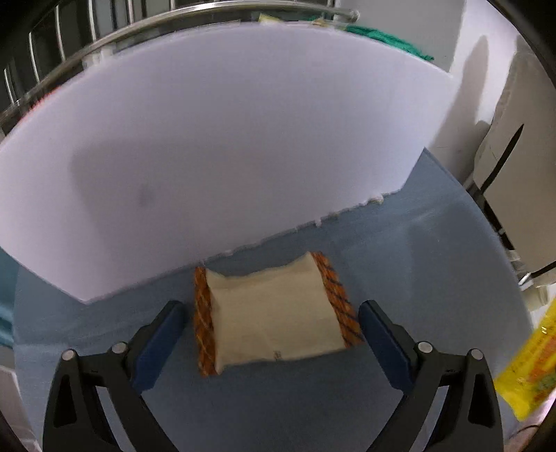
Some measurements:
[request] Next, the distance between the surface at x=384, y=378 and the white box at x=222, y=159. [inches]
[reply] They're about 5.5 inches apart.
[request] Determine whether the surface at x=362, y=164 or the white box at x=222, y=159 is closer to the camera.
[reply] Going with the white box at x=222, y=159.
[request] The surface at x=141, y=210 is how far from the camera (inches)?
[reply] 3.0 inches or so.
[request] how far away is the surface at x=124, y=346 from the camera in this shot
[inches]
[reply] I'd estimate 2.5 inches.
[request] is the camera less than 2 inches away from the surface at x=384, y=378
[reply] nope
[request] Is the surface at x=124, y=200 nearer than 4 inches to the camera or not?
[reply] yep
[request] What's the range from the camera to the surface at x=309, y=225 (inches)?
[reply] The camera is 5.7 inches from the surface at x=309, y=225.
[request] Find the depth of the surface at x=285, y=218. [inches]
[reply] 5.1 inches or so.
